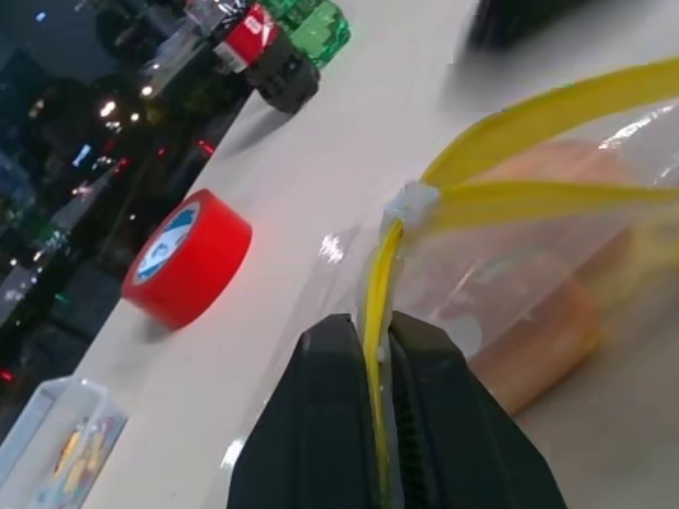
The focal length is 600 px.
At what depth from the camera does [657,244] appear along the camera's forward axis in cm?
18.1

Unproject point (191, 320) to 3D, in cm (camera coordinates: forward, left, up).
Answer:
(43.6, 10.9, -5.0)

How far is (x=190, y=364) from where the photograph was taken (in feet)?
1.281

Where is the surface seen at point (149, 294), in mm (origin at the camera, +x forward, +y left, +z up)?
(428, 138, -30)

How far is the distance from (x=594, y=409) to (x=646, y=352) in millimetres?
21

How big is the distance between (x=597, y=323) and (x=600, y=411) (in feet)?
0.097

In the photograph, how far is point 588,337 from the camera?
17.6 centimetres

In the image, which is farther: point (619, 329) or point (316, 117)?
point (316, 117)

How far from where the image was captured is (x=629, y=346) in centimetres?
16.9

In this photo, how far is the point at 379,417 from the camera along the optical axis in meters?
0.077

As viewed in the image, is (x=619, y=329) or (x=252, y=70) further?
(x=252, y=70)

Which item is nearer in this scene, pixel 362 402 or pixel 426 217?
pixel 362 402

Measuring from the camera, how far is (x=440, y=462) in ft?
0.205

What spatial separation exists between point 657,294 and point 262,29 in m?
0.443

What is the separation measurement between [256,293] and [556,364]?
24.3 centimetres

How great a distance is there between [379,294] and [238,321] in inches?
11.92

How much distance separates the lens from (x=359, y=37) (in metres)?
0.578

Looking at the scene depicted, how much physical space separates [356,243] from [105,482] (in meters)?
0.225

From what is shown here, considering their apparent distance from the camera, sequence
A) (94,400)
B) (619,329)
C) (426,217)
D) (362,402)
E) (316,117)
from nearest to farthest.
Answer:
(362,402) → (426,217) → (619,329) → (94,400) → (316,117)

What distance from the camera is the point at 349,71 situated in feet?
1.749

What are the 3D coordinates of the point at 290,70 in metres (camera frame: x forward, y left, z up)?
(0.552, 0.045, 0.166)

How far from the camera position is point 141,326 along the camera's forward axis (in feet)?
1.688

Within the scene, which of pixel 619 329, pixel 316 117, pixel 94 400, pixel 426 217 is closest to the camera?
pixel 426 217
